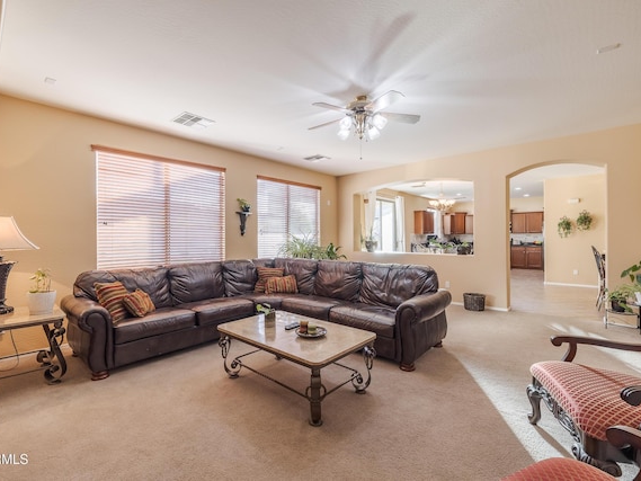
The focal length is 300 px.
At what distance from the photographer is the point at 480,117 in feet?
12.9

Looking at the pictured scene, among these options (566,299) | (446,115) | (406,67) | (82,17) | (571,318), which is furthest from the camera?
(566,299)

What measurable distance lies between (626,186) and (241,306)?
5.54m

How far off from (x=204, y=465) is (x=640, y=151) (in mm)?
6149

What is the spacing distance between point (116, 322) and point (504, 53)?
14.2 ft

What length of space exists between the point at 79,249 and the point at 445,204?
28.2ft

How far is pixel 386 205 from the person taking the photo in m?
9.58

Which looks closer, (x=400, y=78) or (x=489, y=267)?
(x=400, y=78)

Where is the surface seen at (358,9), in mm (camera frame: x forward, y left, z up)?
(2014, -251, 1538)

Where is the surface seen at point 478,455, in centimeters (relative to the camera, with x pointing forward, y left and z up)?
(184, -94, -129)

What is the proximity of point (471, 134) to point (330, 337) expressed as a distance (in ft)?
12.5

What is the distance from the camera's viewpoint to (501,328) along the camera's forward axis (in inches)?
170

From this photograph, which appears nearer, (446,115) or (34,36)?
(34,36)

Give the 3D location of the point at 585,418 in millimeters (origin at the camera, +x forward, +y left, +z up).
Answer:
(1499, -1269, -856)

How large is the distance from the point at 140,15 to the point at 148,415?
2839 mm

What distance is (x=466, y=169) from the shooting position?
566 centimetres

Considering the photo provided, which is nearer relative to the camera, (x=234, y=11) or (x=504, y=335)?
(x=234, y=11)

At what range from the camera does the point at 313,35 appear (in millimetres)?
2250

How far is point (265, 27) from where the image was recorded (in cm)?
216

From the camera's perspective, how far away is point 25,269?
10.6 ft

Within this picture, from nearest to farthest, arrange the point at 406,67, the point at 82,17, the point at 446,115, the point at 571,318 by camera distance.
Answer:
1. the point at 82,17
2. the point at 406,67
3. the point at 446,115
4. the point at 571,318

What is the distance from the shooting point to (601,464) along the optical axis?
148cm

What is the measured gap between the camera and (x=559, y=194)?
8.03m
